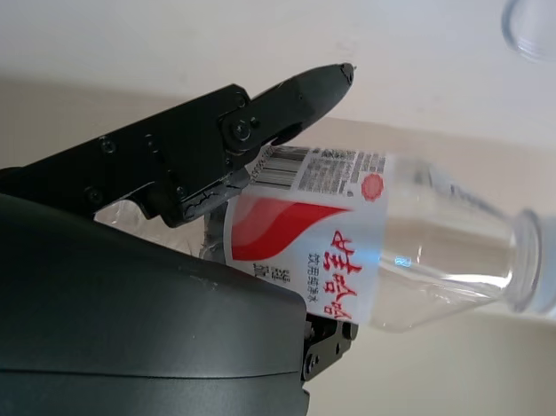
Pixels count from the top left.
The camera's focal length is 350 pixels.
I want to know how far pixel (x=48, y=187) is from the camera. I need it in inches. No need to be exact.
3 inches

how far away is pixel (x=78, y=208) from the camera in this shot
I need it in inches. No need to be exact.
3 inches

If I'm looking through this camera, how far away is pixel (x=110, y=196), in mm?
73 millimeters

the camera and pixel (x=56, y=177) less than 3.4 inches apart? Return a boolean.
true

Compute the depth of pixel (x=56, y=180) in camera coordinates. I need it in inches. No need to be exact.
3 inches

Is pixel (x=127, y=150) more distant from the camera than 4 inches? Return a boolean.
false

